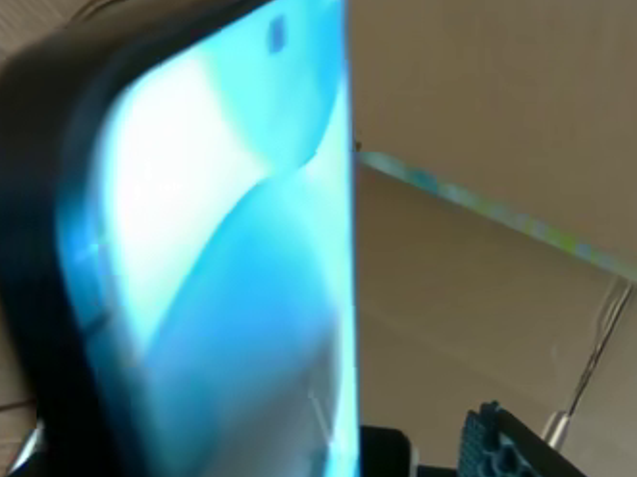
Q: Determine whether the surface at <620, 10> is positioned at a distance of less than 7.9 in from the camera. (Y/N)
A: N
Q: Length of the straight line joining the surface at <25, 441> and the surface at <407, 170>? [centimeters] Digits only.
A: 68.1
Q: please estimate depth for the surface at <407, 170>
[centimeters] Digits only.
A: 102.7
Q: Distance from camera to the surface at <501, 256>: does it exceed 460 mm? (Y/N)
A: Y
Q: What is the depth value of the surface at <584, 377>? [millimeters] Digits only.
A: 896
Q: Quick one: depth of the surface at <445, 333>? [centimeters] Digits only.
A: 95.6
